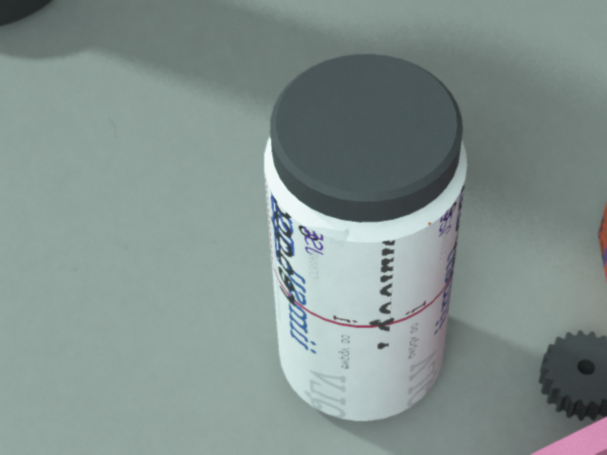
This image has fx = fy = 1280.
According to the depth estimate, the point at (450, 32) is 25.1 inches from the camera.
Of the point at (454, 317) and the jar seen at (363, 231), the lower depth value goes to the jar seen at (363, 231).
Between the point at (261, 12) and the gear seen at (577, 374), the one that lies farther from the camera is the point at (261, 12).
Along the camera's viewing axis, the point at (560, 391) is 19.9 inches out.
